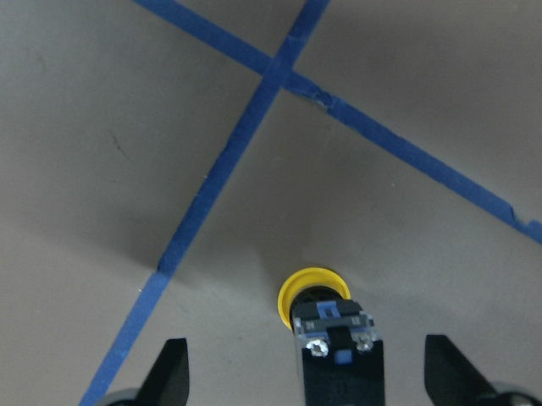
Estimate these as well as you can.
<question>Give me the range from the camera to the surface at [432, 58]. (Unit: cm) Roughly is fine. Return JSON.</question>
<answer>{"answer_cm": 20}</answer>
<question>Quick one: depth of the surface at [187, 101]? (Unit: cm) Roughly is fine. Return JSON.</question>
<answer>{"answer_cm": 19}</answer>
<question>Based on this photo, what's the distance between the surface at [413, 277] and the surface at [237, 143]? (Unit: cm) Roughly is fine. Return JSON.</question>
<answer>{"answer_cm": 12}</answer>
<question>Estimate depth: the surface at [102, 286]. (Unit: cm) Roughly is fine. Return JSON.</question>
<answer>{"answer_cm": 21}</answer>
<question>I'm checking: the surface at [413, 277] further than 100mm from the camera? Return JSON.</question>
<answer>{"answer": true}</answer>
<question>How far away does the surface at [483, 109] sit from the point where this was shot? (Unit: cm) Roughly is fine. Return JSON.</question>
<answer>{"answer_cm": 20}</answer>
